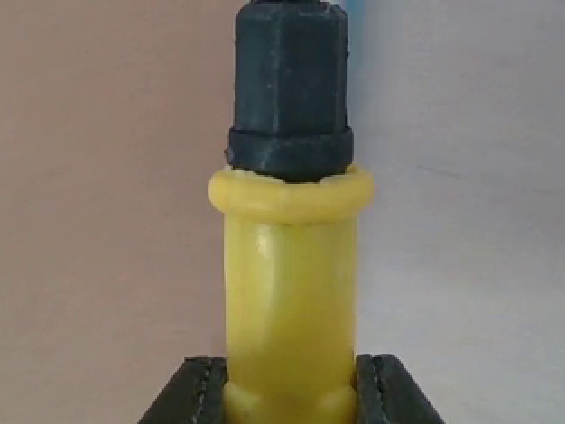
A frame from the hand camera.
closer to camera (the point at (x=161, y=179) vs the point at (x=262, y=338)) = the point at (x=262, y=338)
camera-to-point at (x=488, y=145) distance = 20 cm
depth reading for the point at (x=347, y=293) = 8 cm
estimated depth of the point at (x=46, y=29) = 23 cm
